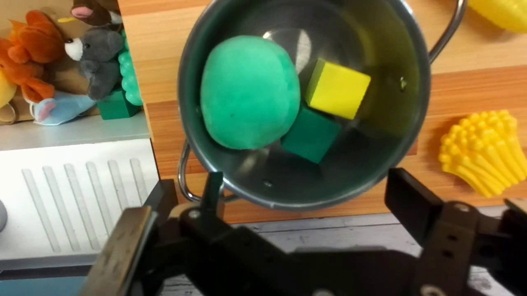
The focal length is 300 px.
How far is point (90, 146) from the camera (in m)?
0.246
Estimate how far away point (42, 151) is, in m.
0.248
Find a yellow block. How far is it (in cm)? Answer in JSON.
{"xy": [341, 91], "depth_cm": 19.4}
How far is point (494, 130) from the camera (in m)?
0.201
